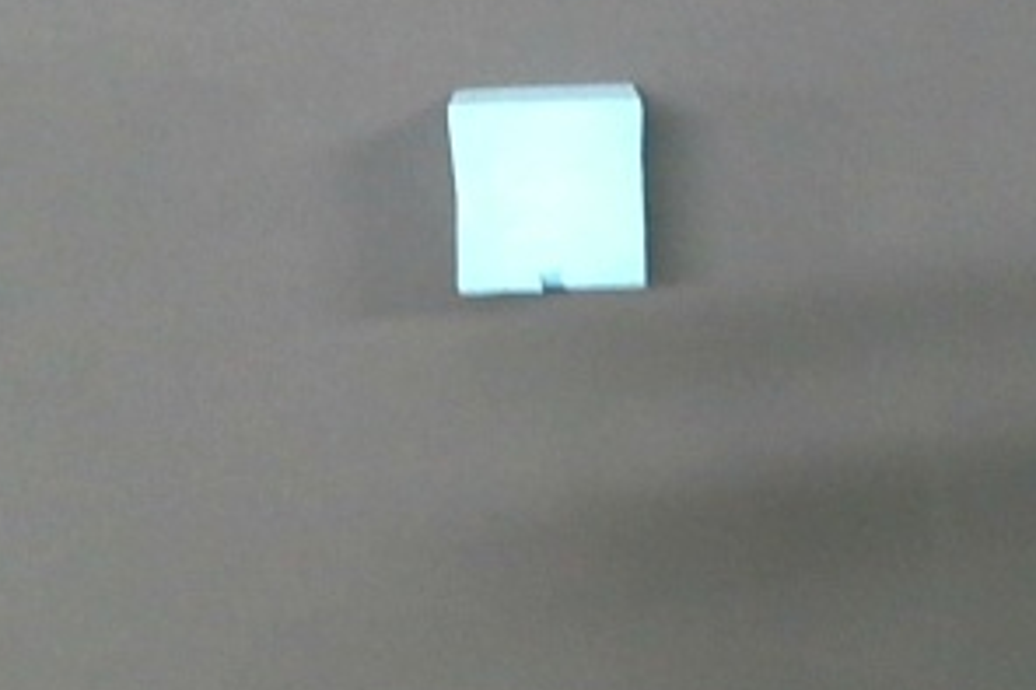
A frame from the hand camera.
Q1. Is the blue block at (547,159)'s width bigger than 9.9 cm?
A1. No.

